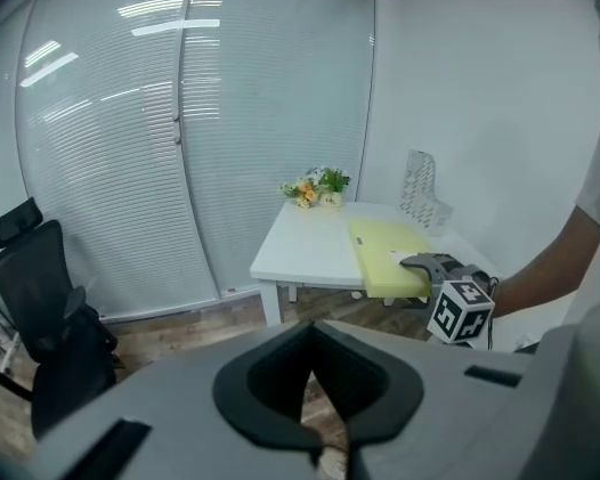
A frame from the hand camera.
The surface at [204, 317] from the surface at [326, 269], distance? ~1078 millimetres
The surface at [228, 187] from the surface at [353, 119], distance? ~875 millimetres
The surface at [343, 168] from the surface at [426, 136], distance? ~556 millimetres
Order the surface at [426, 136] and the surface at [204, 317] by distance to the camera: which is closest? The surface at [426, 136]
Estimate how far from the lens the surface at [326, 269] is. ~402 millimetres
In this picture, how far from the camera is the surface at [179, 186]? ~759 millimetres
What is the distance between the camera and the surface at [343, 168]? ~1086 millimetres
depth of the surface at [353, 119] ~941 millimetres
